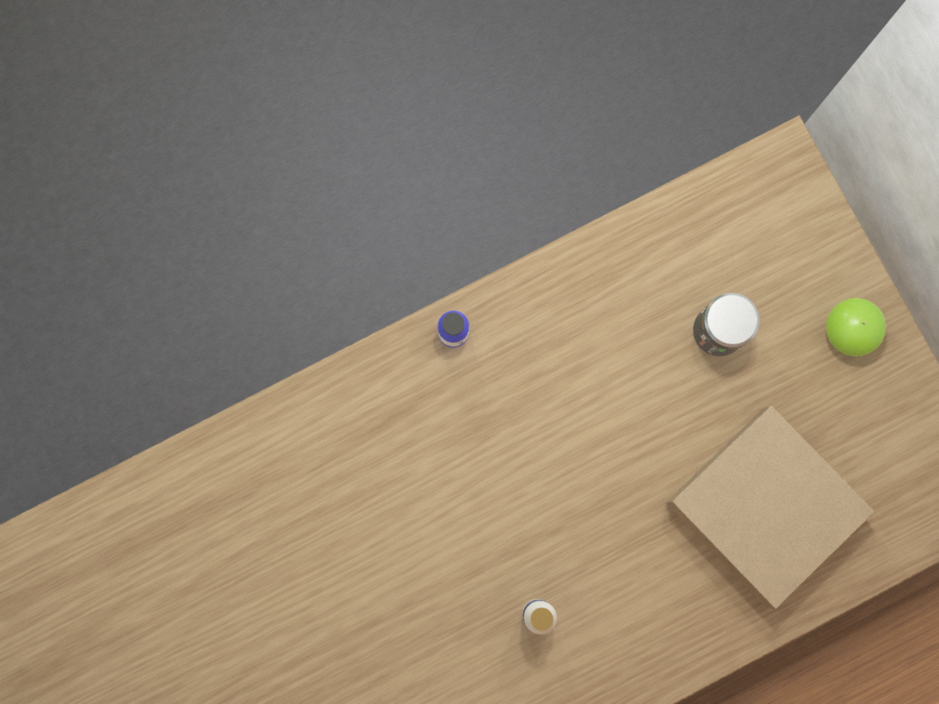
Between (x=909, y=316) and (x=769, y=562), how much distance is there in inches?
16.28

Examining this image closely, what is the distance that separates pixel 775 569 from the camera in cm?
202.8

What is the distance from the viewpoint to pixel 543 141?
9.801 feet

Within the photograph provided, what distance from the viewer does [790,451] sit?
6.716 feet

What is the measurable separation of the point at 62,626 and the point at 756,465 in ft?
3.197

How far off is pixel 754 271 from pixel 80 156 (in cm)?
146.2

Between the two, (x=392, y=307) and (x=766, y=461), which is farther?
(x=392, y=307)

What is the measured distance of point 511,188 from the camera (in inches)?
117.16

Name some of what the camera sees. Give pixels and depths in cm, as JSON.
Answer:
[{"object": "bottle", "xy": [539, 616], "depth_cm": 197.7}, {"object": "box", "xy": [770, 508], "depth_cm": 203.8}]

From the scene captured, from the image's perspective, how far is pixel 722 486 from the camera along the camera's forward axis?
204.1cm

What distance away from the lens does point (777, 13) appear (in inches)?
118.94

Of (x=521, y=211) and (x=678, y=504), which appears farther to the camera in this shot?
(x=521, y=211)

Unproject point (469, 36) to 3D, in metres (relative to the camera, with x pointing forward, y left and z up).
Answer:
(3.013, -0.001, 0.629)

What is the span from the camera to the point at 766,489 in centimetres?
204.1

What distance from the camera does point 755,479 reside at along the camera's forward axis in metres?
2.042

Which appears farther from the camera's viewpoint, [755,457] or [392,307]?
[392,307]

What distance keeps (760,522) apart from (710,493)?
0.251 feet

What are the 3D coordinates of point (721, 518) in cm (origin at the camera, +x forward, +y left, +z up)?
(203.6, -34.0, -22.4)
